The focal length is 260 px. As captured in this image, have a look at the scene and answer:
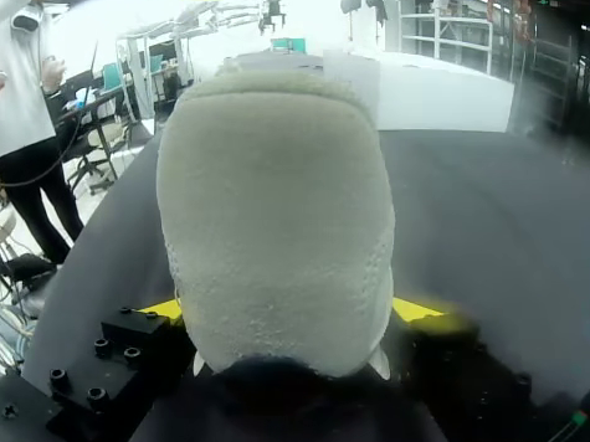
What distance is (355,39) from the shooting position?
12.014 feet

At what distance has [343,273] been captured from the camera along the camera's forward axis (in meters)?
0.06

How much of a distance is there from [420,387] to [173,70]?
4.41 m

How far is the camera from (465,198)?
211 mm

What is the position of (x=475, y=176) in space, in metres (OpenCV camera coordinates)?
(0.201, -0.045, 0.239)

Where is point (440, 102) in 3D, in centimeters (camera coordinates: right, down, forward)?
(22.1, -17.5, 32.3)

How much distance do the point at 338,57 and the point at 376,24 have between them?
4.49 meters

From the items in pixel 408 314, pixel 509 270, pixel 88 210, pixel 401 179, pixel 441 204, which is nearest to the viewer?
pixel 408 314

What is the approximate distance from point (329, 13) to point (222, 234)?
479.5cm

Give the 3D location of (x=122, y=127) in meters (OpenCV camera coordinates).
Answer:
(-1.436, -0.748, 1.728)

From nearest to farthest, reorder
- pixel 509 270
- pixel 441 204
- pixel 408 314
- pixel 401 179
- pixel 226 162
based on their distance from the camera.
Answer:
pixel 226 162, pixel 408 314, pixel 509 270, pixel 441 204, pixel 401 179

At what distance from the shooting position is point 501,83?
11.76 inches

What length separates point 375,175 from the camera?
2.43 inches

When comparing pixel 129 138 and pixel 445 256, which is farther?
pixel 129 138

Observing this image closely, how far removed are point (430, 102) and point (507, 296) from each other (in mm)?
306

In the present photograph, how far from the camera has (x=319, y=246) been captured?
0.06 meters

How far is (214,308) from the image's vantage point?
0.218 feet

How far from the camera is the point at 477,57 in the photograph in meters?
2.42

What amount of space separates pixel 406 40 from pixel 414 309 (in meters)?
5.23

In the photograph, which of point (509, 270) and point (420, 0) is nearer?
point (509, 270)

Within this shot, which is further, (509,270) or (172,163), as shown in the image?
(509,270)

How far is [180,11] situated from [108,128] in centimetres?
119.3

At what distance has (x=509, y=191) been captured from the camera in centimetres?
21.4
